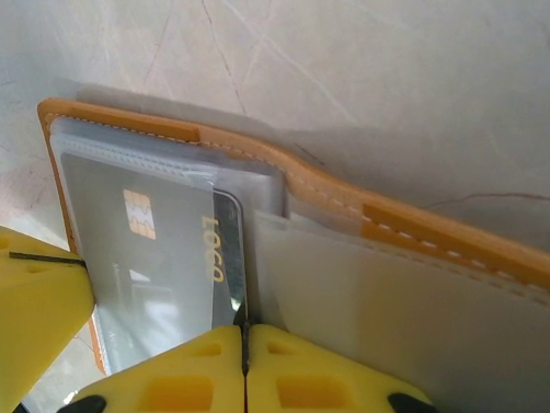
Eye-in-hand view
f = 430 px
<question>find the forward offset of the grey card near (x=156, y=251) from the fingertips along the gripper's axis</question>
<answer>Around 0.6 inches forward.</answer>
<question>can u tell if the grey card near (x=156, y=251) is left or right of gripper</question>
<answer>Left, as far as I can tell.</answer>
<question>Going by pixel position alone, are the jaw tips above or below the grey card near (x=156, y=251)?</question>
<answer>In the photo, the jaw tips are below the grey card near (x=156, y=251).</answer>
